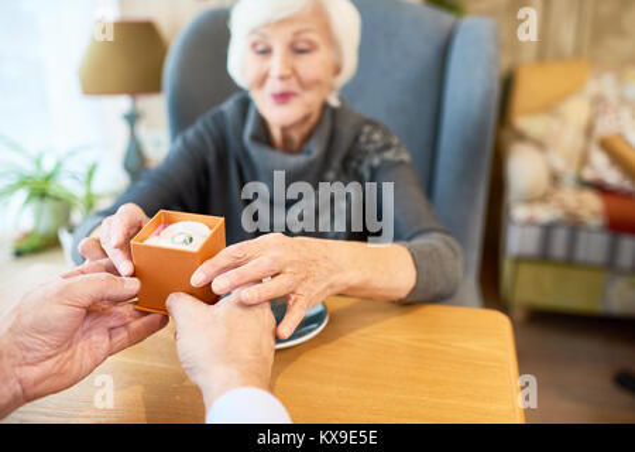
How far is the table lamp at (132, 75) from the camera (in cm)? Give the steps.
Edges: (153, 22), (129, 180)
Physical size ≈ 33.6 cm
Size in pixels = √((153 − 129)² + (180 − 22)²) = 160 px
Focal length ≈ 530 px
Depth = focal length × physical size / size in pixels = 530 × 33.6 / 160 = 111.3 cm
